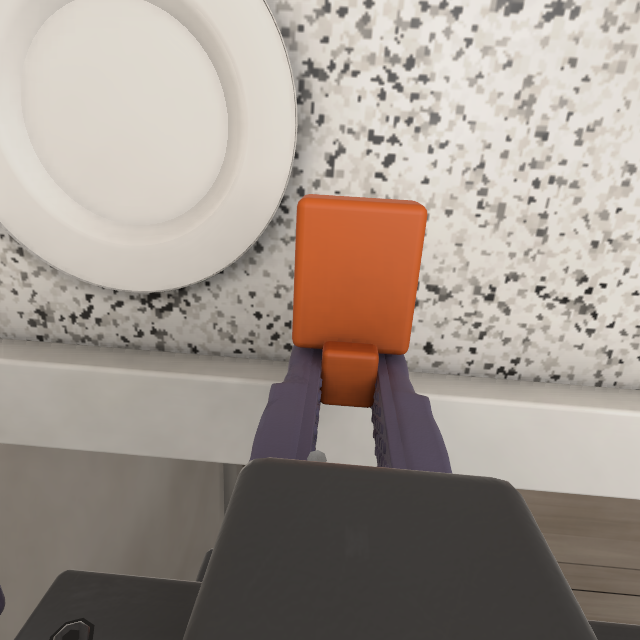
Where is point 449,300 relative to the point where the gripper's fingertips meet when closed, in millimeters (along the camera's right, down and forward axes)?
(65, -27, 86)

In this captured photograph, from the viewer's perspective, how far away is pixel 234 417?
25.5cm

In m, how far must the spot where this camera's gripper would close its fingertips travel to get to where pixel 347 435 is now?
0.10

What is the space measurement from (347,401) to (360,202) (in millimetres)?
63

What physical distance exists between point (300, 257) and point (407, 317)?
4.0 centimetres

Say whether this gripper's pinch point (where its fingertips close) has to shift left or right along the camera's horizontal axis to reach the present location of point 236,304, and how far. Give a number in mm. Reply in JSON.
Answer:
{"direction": "left", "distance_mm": 60}

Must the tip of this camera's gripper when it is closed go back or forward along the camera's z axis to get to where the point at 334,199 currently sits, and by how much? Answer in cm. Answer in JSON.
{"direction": "back", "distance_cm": 3.5}

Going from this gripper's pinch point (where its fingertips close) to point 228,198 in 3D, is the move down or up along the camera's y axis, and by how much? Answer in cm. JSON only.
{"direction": "up", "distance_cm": 7.9}

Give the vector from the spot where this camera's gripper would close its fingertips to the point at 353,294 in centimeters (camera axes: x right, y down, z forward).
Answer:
(0.0, -2.4, -2.8)

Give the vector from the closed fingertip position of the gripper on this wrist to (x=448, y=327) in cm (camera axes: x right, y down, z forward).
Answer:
(6.6, -1.1, 9.2)

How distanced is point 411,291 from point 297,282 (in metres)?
0.04

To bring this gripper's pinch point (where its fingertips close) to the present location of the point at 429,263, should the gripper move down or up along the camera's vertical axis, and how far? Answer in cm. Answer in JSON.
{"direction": "up", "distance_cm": 4.7}

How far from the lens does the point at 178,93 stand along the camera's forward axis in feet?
0.72

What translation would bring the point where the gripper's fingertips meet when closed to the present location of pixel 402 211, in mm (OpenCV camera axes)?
(14, -48, -37)

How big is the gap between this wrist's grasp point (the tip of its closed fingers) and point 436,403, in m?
0.10

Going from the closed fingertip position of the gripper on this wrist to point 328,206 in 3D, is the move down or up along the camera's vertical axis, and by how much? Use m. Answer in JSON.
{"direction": "up", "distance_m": 0.050}

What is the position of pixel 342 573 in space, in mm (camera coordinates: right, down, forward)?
(2, 21, 36)

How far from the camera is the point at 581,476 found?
0.840 ft

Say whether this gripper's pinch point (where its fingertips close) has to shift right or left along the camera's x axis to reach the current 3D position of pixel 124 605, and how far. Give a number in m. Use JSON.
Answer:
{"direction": "left", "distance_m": 0.035}

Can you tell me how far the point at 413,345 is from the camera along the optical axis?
0.870 ft
